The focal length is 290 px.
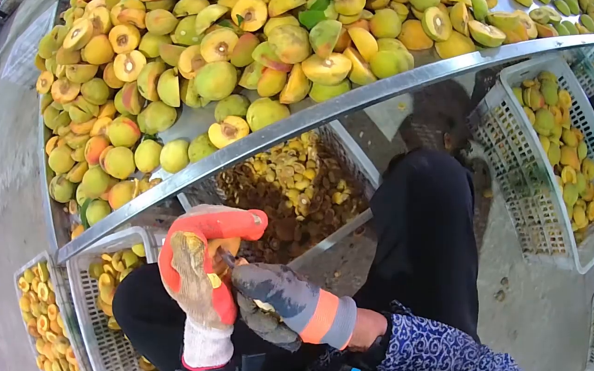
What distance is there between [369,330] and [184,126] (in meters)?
0.43

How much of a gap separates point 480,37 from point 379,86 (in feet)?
0.72

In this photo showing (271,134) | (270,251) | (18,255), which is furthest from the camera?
(18,255)

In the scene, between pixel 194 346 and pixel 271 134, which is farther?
pixel 271 134

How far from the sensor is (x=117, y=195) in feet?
1.43

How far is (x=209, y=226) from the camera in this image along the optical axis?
238mm

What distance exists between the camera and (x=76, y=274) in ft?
2.04

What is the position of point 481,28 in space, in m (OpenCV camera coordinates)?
(0.313, -0.276, 0.355)

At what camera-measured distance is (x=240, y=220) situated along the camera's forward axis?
248 mm

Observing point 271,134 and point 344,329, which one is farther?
point 271,134

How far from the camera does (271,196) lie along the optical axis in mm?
753

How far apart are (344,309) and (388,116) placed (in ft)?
2.24

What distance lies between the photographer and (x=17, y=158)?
3.508 ft

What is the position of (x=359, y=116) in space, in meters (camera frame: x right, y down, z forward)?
(0.187, -0.210, 0.837)

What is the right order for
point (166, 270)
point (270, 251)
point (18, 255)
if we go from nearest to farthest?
point (166, 270) → point (270, 251) → point (18, 255)

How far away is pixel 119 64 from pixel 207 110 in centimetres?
18.7

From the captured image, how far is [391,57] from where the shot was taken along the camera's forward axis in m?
0.37

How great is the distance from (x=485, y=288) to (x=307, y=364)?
2.146 feet

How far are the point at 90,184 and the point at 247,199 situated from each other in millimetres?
427

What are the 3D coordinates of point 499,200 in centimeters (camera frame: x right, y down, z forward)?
(61.3, 1.6, 70.8)

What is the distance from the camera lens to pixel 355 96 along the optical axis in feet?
1.22

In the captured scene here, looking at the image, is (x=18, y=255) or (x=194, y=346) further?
(x=18, y=255)

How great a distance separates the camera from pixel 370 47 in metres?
0.39
